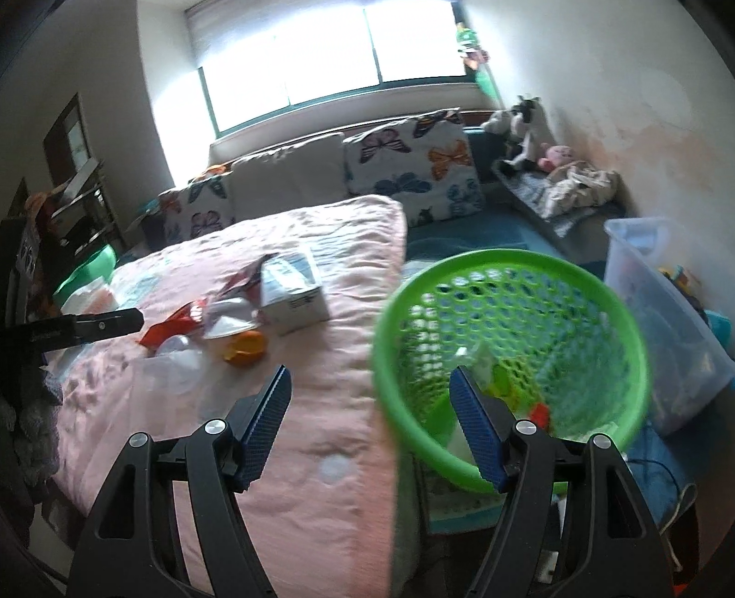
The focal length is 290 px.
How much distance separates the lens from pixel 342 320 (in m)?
0.293

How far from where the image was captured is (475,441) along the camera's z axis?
3.22 inches

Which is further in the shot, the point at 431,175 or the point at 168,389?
the point at 431,175

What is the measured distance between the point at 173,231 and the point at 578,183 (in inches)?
72.73

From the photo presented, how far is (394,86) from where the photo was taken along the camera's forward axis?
1.645 metres

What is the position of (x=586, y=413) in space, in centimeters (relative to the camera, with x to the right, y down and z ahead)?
(24.9, 13.1, 23.3)

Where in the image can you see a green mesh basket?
(617, 322)

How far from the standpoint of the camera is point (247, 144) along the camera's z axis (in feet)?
5.908

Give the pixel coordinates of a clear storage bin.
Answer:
(664, 313)

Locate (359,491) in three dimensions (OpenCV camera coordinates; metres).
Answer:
(-0.006, 0.126, 0.155)

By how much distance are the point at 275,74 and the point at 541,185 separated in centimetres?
201.5

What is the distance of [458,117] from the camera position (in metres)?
1.035

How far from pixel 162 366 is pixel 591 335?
525mm

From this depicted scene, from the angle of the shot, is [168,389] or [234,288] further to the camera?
[234,288]

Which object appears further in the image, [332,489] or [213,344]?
[213,344]

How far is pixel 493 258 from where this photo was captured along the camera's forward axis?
0.315 metres

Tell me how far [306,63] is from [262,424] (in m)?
2.360

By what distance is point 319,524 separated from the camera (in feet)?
0.454

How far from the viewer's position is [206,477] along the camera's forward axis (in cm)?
5.1
